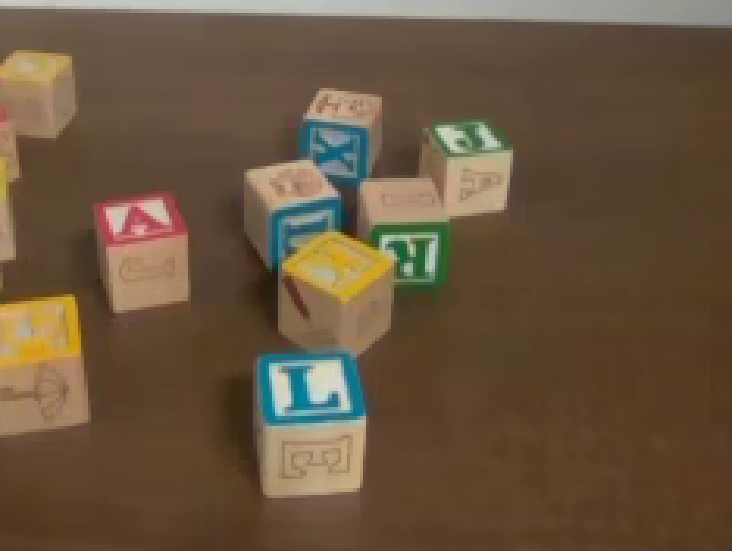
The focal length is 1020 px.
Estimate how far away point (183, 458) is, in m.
0.32
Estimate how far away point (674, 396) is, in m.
0.34
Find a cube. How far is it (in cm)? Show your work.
Location: (305, 380)
Edges: (307, 356), (316, 493)
Size in pixels = √((316 − 307)² + (493 − 356)²) = 137 px
True size ≈ 4.1 cm
Distance from the camera = focal length × true size ÷ size in pixels = 1020 × 4.1 ÷ 137 = 30.5 cm
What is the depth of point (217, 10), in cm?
63.2
